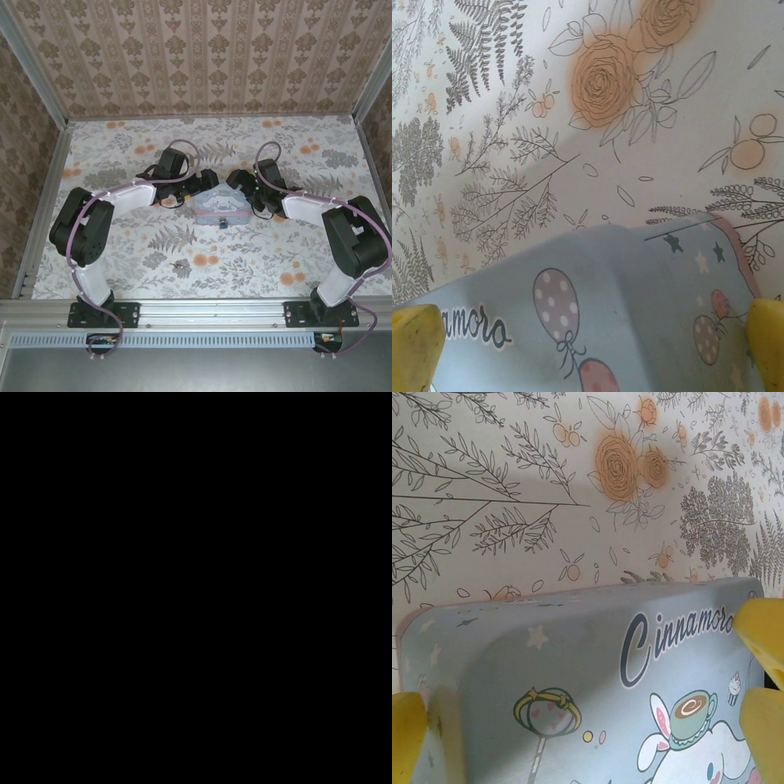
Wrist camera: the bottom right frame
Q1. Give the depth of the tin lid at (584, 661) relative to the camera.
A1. 0.088 metres

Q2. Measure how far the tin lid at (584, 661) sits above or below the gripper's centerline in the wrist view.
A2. up by 0.015 metres

